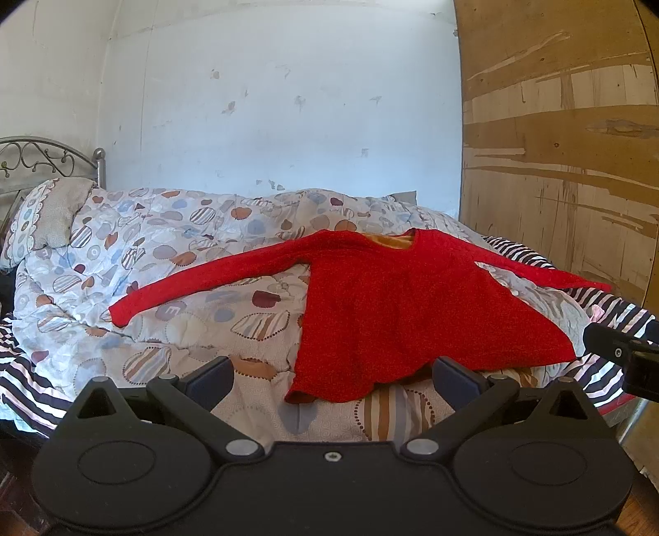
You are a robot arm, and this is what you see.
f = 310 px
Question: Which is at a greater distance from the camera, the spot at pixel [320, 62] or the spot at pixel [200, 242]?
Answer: I'd go with the spot at pixel [320, 62].

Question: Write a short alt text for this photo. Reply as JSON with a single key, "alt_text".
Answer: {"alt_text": "A red long-sleeved top spread out on a bed with patterned bedding, with black gripper parts in the foreground."}

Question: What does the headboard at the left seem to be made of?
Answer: The headboard seems to be made of metal.

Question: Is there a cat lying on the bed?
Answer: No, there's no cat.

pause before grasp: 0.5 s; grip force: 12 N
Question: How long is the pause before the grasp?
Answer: 0.5 s

